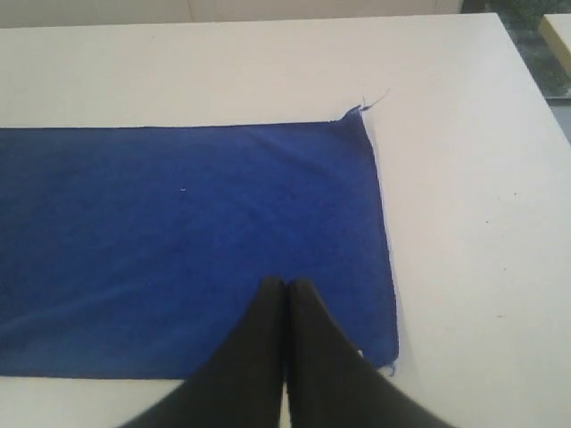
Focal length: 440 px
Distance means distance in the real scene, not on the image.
range point [217, 300] to point [361, 341]	0.124 metres
lens-to-point [361, 341] distance	0.347 metres
point [536, 251]-point [118, 151] closer to camera	point [536, 251]
point [484, 346] depth (from camera)	0.342 metres
point [153, 46] depth	0.659 metres
3D dist point [153, 46] to point [536, 251]	0.566 metres
point [217, 300] depth estimate	0.376 metres
point [156, 290] camera distance	0.385 metres
